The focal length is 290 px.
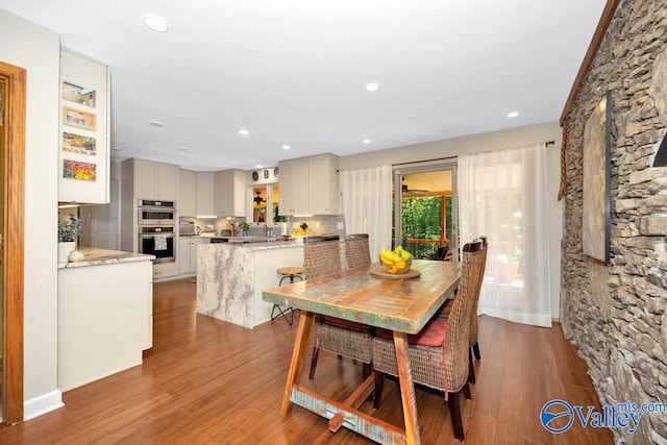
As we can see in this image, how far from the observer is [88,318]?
2109 mm

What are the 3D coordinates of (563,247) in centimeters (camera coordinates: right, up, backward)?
(264, -29, -328)

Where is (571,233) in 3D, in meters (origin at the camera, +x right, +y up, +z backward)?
(2.44, -0.12, -2.93)

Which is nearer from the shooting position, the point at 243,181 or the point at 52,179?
the point at 52,179

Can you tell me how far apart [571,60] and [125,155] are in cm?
637

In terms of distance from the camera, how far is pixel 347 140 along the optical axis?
4.25m

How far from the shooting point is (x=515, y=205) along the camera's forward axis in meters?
3.62

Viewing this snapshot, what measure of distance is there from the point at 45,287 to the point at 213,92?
6.54ft

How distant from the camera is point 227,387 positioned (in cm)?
209

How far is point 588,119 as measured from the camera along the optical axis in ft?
7.39

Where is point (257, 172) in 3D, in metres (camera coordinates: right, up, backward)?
(-1.72, 1.14, -6.51)

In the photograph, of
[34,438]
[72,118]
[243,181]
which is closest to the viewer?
[34,438]

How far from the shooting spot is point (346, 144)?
448 centimetres

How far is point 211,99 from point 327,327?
2.46 metres

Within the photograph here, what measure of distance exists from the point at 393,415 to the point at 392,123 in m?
3.01

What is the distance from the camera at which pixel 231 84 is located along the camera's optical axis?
2.56m

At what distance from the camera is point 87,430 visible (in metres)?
1.64

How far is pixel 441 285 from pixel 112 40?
2752 mm

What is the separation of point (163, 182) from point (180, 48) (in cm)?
445

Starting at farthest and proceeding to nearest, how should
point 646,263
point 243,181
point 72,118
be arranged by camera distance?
point 243,181 → point 72,118 → point 646,263

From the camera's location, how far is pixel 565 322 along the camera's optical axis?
3.10 metres

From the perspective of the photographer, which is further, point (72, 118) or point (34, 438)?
point (72, 118)

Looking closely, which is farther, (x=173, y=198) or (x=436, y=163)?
(x=173, y=198)
